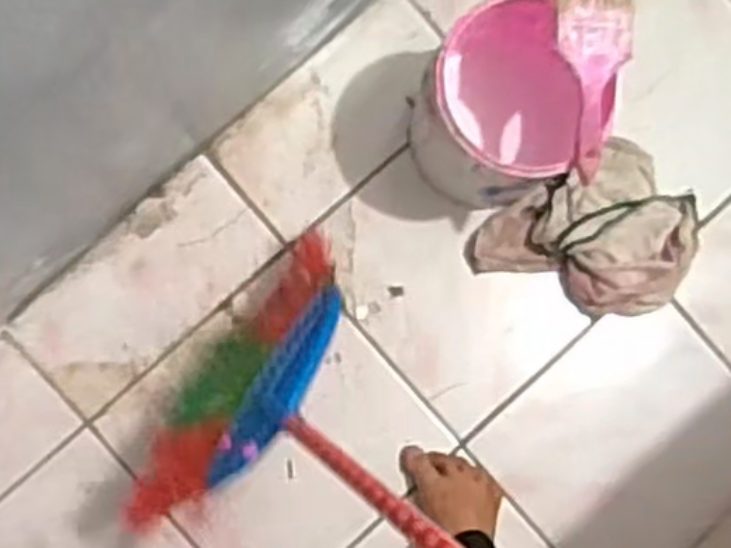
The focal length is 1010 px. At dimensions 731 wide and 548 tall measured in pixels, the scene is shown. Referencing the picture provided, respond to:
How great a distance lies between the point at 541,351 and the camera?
42.92 inches

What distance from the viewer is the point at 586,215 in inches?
43.04

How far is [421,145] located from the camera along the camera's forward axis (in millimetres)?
1099

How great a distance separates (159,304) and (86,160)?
0.794 feet

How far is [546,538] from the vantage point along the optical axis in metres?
1.057

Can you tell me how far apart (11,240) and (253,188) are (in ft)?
0.967

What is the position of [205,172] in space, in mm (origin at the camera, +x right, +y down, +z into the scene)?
(-169, -106, 1072)

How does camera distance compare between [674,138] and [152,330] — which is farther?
[674,138]

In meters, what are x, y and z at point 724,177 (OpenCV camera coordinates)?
(0.401, -0.105, 1.161)

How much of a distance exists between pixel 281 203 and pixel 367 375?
0.673ft

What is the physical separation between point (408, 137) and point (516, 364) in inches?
10.72

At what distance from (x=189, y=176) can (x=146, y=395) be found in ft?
0.771

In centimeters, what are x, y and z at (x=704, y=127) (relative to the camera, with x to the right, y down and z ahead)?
(38.0, -16.2, 116.9)

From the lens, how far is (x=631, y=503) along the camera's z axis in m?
1.104

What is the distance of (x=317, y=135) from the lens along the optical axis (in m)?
1.099

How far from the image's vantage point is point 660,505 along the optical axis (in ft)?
3.614

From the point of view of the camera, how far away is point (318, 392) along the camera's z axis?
103.7 centimetres

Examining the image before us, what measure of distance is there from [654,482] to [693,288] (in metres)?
0.223

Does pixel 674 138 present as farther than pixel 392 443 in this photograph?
Yes

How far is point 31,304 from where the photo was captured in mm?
1035
